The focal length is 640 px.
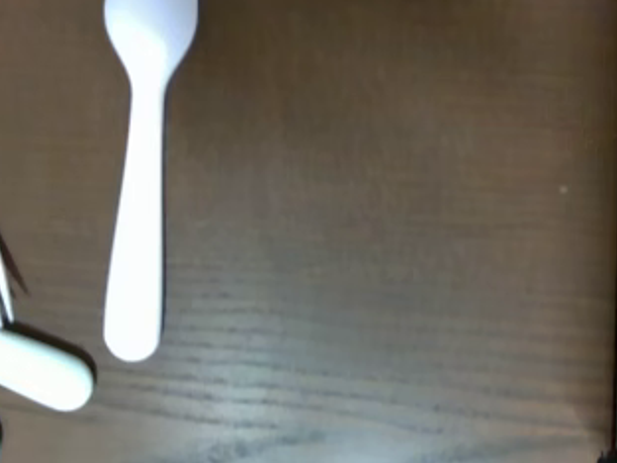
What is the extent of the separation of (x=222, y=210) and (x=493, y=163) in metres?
0.104

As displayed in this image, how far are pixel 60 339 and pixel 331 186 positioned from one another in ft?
0.400

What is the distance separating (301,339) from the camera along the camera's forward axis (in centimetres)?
25.1

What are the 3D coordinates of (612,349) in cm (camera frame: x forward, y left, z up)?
(25.3, -11.9, -4.6)

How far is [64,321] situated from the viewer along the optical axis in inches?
9.78

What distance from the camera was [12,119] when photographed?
0.788 feet

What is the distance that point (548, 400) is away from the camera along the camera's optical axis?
255 mm

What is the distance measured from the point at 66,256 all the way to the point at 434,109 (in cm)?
15.1

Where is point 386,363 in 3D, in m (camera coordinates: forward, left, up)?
(0.253, -0.031, -0.052)

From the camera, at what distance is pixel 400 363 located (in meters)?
0.253

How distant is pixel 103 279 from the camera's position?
0.811ft

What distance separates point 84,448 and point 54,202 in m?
0.099

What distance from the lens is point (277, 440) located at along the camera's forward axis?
255 millimetres

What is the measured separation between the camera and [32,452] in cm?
25.4

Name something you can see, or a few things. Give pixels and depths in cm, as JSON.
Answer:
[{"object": "loose spoon", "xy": [135, 155], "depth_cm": 24.1}]
